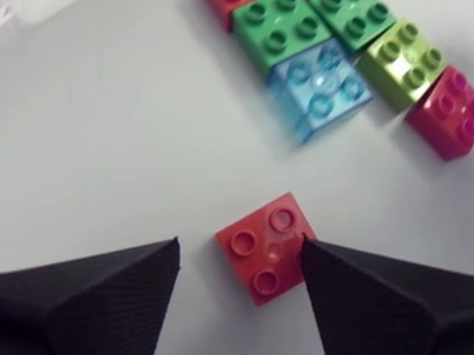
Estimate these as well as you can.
closest between the lone red brick near x=266, y=246 and the counter near x=0, y=139 = lone red brick
3D distance between the lone red brick near x=266, y=246 and the counter near x=0, y=139 (inches) = 6
